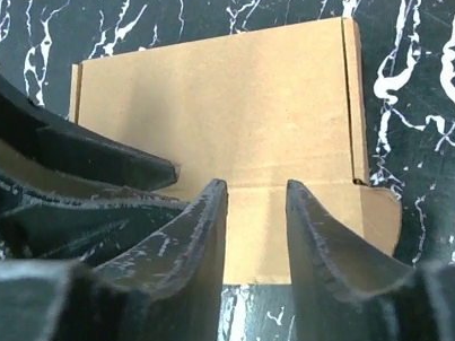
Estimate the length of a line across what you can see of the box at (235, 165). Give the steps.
Actual size ≈ 14.0 cm
Opposite edges: (212, 39), (258, 282)
Size in the image = √((258 - 212)² + (282 - 39)²) = 247 px
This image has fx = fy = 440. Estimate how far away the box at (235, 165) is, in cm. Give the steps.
Distance = focal length · actual size / size in the image = 440 · 14.0 / 247 = 24.9 cm
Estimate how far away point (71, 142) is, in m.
0.206
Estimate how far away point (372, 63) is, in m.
0.285
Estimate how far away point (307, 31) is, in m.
0.247
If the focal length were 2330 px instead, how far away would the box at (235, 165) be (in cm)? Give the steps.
Distance = focal length · actual size / size in the image = 2330 · 14.0 / 247 = 132.1 cm
